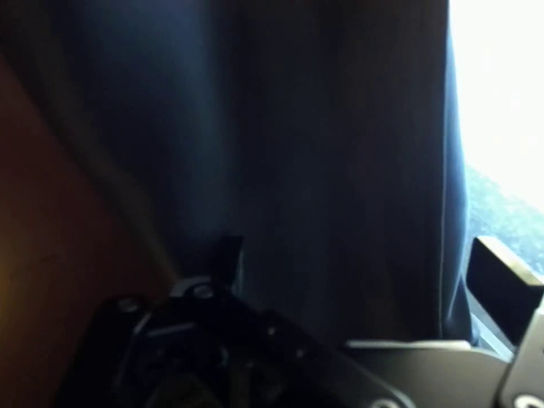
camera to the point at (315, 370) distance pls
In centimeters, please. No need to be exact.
8 centimeters

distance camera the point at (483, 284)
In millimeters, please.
148 millimeters

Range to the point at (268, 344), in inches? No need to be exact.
3 inches

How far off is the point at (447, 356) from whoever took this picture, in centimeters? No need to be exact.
9 centimeters

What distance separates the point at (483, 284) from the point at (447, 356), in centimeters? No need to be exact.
7 centimeters

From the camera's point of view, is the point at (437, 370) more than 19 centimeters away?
no

